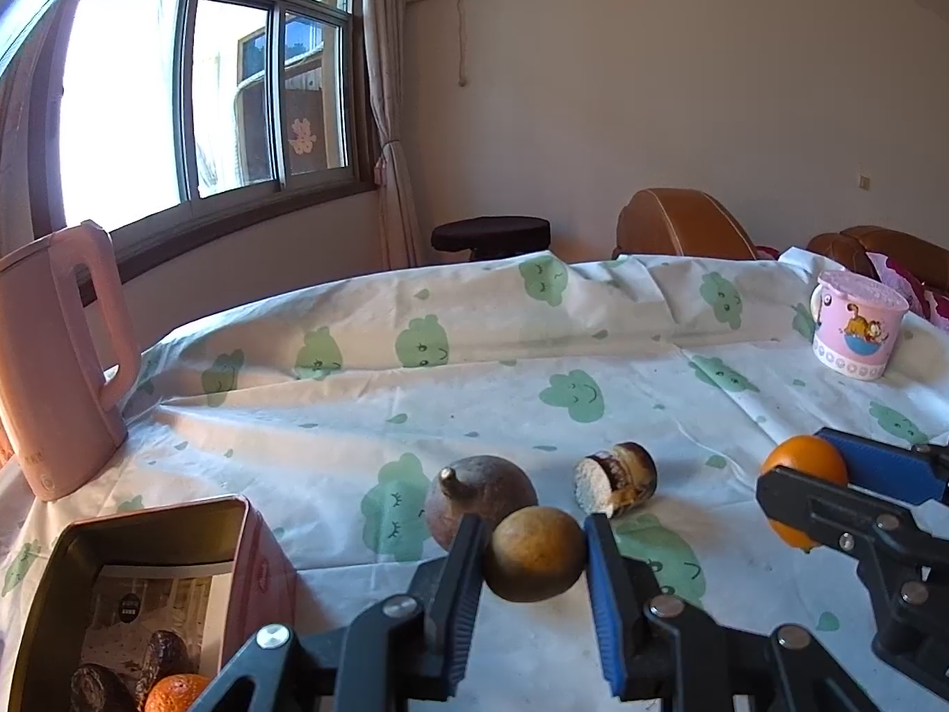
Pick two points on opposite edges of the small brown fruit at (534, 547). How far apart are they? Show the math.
True size ≈ 2.5 cm
Endpoints: (534, 506), (534, 601)
Apparent size = 601 - 506 = 95 px
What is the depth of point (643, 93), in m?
1.782
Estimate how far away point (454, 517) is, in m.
0.164
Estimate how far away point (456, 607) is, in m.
0.079
